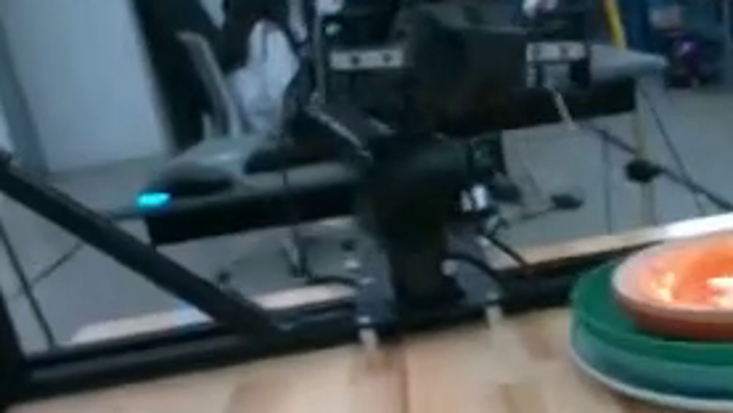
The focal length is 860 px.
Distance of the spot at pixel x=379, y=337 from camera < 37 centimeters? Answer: Nope.
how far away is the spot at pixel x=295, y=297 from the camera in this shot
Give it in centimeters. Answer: From the lens, the spot at pixel x=295, y=297 is about 83.8 centimeters away.
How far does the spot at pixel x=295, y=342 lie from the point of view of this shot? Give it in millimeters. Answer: The spot at pixel x=295, y=342 appears at a camera distance of 717 millimeters.
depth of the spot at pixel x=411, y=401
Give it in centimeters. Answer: The camera sees the spot at pixel x=411, y=401 at a depth of 58.6 centimeters.
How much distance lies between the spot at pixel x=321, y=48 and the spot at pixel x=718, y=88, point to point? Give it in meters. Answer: The vector from the spot at pixel x=321, y=48 to the spot at pixel x=718, y=88 has a length of 4.858 meters.
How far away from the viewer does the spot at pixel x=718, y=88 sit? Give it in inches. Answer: The estimated depth of the spot at pixel x=718, y=88 from the camera is 192.3 inches.
